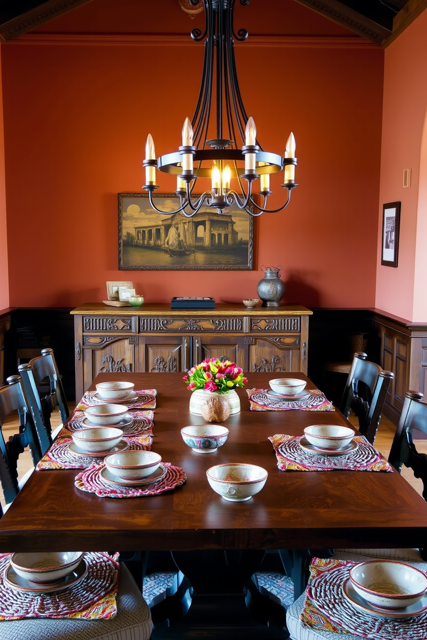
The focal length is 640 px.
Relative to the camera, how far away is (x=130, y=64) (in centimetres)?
572

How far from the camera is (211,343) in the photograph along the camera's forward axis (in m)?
5.41

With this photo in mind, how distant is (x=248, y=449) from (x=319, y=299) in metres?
3.90

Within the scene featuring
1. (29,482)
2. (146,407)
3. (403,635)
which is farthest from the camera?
(146,407)

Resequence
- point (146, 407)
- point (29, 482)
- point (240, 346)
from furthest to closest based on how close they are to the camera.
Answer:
point (240, 346) → point (146, 407) → point (29, 482)

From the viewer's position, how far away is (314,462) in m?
2.15

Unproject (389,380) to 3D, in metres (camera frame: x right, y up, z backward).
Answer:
(0.76, -0.26, -2.79)

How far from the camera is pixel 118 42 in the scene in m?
5.69

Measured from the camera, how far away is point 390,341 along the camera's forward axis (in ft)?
17.9

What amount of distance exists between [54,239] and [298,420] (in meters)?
3.84

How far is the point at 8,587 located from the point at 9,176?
4.71 meters

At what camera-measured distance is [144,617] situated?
1782 mm

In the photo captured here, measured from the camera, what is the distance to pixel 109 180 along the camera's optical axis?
5.83 meters

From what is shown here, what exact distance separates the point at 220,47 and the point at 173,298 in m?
3.26

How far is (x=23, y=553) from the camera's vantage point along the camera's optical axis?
1841 mm

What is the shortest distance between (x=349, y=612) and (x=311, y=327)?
442cm

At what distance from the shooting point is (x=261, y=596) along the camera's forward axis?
247 centimetres

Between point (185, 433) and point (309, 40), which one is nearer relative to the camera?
point (185, 433)

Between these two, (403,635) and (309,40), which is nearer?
(403,635)

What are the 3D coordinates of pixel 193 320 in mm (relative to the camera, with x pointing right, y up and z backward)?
(-168, 0, -5373)

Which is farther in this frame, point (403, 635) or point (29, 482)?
point (29, 482)

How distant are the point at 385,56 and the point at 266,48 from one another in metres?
1.07

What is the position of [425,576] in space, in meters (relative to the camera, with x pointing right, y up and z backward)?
(0.55, -0.67, -1.67)
